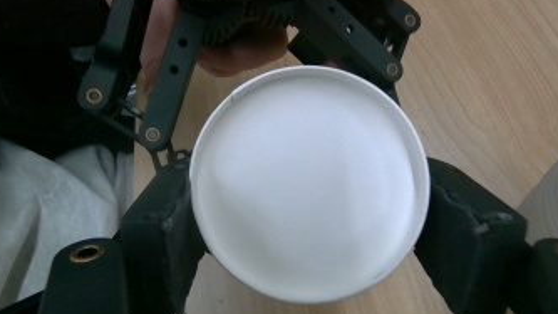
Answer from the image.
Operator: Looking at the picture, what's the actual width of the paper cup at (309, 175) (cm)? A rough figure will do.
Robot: 5 centimetres
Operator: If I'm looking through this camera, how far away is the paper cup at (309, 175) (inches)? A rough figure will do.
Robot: 3 inches
